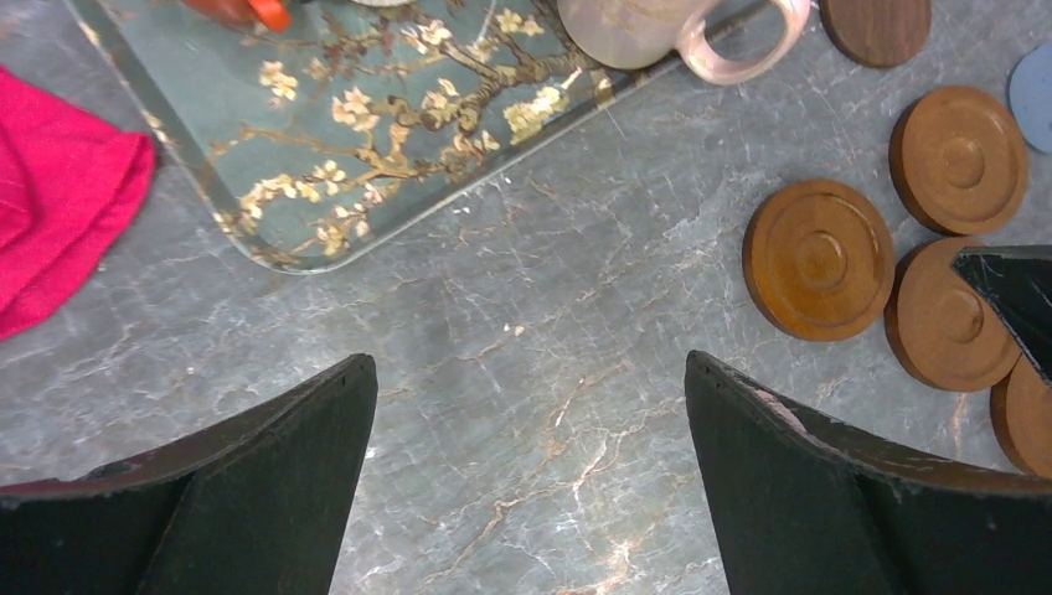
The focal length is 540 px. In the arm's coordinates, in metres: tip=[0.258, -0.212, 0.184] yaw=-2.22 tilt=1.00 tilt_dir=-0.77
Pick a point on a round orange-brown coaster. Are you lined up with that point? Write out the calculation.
Round orange-brown coaster: pixel (954, 347)
Where the gripper would land if it went straight down: (477, 361)
Error right in the picture ≈ 0.333 m
Error up in the picture ≈ 0.006 m
Picture right, in the arm's axes = (cos(yaw), sin(yaw)) = (cos(-2.22), sin(-2.22)) = (-0.605, -0.797)
Picture up, in the arm's axes = (-sin(yaw), cos(yaw)) = (0.797, -0.605)
Move = error right × picture right + error up × picture up = 0.333 × (-0.605, -0.797) + 0.006 × (0.797, -0.605) = (-0.197, -0.269) m
Goal = tip + move = (0.258, -0.212) + (-0.197, -0.269) = (0.061, -0.481) m
Distance to move = √((-0.197)² + (-0.269)²) = 0.333 m
Lined up (within 0.02 m)? 0.333 ≥ 0.02, so no
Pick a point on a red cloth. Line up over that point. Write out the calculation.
Red cloth: pixel (75, 164)
Where the gripper would land if it went straight down: (477, 361)
Error right in the picture ≈ -0.211 m
Error up in the picture ≈ 0.103 m
Picture right, in the arm's axes = (cos(yaw), sin(yaw)) = (cos(-2.22), sin(-2.22)) = (-0.605, -0.797)
Picture up, in the arm's axes = (-sin(yaw), cos(yaw)) = (0.797, -0.605)
Move = error right × picture right + error up × picture up = -0.211 × (-0.605, -0.797) + 0.103 × (0.797, -0.605) = (0.210, 0.106) m
Goal = tip + move = (0.258, -0.212) + (0.210, 0.106) = (0.468, -0.106) m
Distance to move = √(0.210² + 0.106²) = 0.235 m
Lined up before moving (within 0.02 m)? 0.235 ≥ 0.02, so no
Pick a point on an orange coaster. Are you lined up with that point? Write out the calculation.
Orange coaster: pixel (1020, 396)
Where the gripper would land if it went straight down: (477, 361)
Error right in the picture ≈ 0.387 m
Error up in the picture ≈ -0.028 m
Picture right, in the arm's axes = (cos(yaw), sin(yaw)) = (cos(-2.22), sin(-2.22)) = (-0.605, -0.797)
Picture up, in the arm's axes = (-sin(yaw), cos(yaw)) = (0.797, -0.605)
Move = error right × picture right + error up × picture up = 0.387 × (-0.605, -0.797) + (-0.028) × (0.797, -0.605) = (-0.256, -0.291) m
Goal = tip + move = (0.258, -0.212) + (-0.256, -0.291) = (0.002, -0.503) m
Distance to move = √((-0.256)² + (-0.291)²) = 0.388 m
Lined up (within 0.02 m)? 0.388 ≥ 0.02, so no
